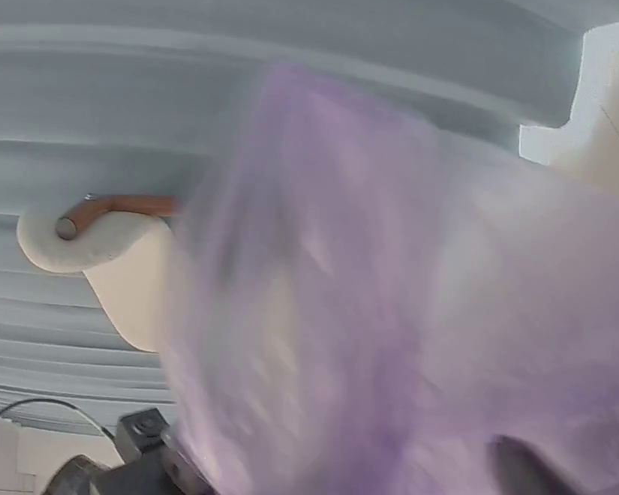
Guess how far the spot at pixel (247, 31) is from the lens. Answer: 40.0 cm.
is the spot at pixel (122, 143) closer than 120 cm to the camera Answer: Yes.
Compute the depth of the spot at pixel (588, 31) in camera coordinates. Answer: 42.5 cm.
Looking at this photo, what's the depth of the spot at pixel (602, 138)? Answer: 44.0 cm.
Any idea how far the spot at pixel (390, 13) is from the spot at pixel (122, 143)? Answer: 39.5 cm.
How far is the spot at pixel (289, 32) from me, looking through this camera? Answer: 40.8 cm.
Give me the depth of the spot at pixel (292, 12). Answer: 40.3 cm.
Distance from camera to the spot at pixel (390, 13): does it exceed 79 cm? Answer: No.
